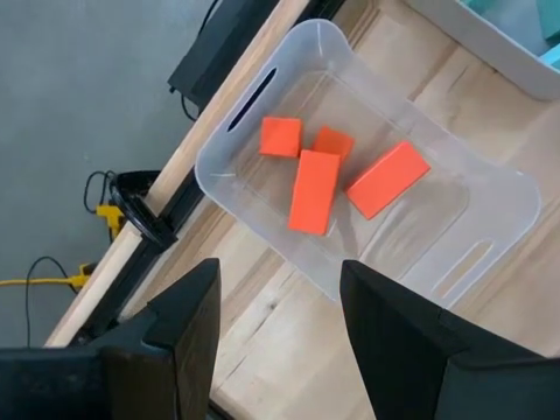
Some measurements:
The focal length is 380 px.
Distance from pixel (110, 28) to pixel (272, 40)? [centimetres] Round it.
117 cm.
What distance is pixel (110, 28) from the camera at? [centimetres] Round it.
122 cm.
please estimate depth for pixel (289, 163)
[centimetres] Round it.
33 cm.
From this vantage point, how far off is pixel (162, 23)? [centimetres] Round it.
120 cm.
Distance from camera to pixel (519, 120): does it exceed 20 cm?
Yes.
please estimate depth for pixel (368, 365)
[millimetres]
88 mm.
